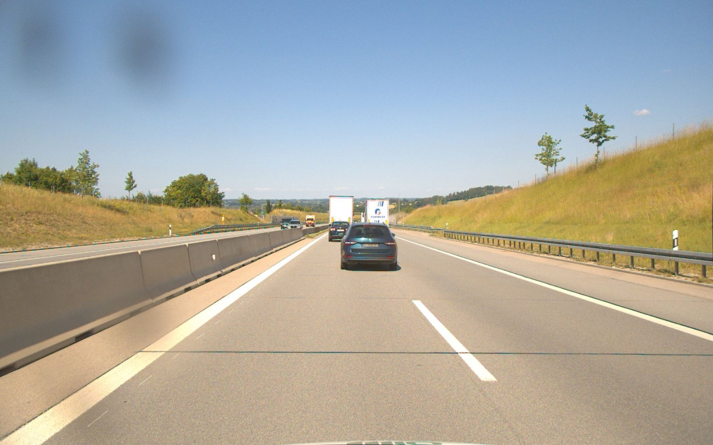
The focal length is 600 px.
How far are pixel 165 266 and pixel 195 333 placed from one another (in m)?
4.66

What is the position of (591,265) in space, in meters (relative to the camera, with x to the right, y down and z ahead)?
(8.48, 1.64, 22.17)

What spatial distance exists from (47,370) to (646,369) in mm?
6319

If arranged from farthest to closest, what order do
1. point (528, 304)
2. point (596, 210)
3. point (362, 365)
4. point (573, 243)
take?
point (596, 210) > point (573, 243) > point (528, 304) > point (362, 365)

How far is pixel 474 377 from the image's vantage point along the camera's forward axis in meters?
5.94

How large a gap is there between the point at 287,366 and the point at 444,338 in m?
2.44

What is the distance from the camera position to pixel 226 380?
5872mm

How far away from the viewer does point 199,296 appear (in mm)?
12475

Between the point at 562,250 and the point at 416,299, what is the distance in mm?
18452

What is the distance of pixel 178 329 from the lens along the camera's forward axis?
8433mm

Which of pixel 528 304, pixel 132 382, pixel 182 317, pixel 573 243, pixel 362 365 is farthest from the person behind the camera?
pixel 573 243

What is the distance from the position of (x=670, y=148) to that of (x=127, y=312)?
3602cm

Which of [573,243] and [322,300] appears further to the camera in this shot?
[573,243]

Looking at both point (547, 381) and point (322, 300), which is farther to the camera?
point (322, 300)

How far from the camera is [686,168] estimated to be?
1206 inches

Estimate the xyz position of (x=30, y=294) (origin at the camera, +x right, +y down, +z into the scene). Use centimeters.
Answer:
(-389, 85, 703)

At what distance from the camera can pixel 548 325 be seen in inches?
351

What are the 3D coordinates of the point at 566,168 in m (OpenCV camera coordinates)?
(18.03, -4.30, 53.04)

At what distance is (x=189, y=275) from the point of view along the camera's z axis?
14.1m

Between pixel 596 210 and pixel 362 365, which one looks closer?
pixel 362 365

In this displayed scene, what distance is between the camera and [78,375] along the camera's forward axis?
599 cm

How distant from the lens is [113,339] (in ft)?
26.2

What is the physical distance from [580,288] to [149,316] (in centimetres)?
963
